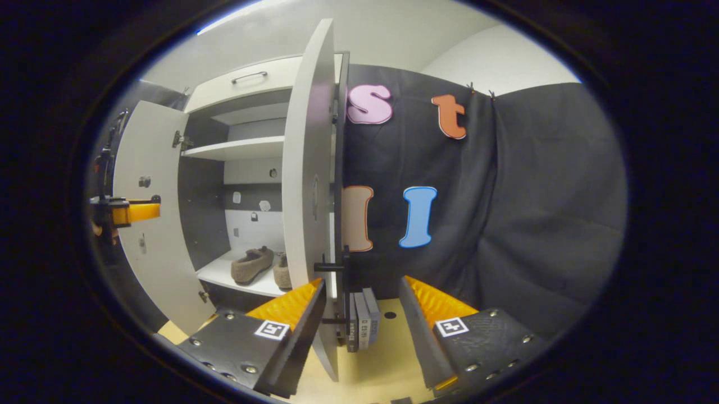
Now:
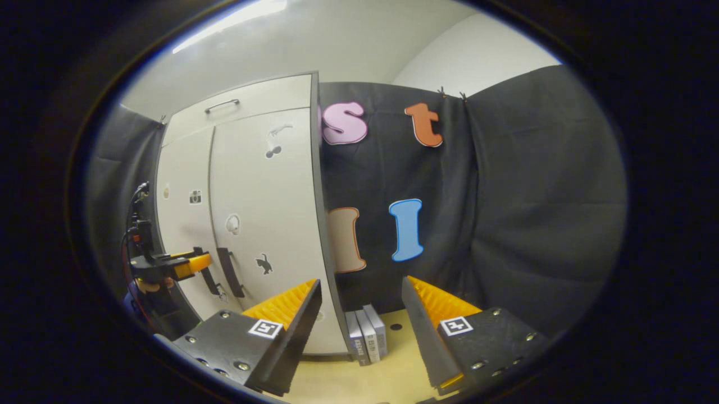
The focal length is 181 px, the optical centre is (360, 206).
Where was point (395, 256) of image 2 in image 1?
[402, 242]
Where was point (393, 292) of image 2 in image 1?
[394, 279]
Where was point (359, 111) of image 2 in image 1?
[386, 94]
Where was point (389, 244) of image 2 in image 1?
[398, 229]
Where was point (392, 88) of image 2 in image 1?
[421, 76]
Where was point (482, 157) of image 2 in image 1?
[503, 157]
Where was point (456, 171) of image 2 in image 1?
[475, 166]
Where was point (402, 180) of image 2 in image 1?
[420, 168]
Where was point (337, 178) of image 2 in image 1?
[356, 158]
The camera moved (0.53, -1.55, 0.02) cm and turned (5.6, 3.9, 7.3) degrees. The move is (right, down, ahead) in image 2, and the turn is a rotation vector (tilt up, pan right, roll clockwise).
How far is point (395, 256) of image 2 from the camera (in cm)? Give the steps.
Same point in image 1: (402, 242)
Lens distortion: too large to triangulate
Estimated depth: about 74.1 cm
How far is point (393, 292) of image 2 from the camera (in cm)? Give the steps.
Same point in image 1: (394, 279)
Lens distortion: too large to triangulate
Estimated depth: about 76.3 cm
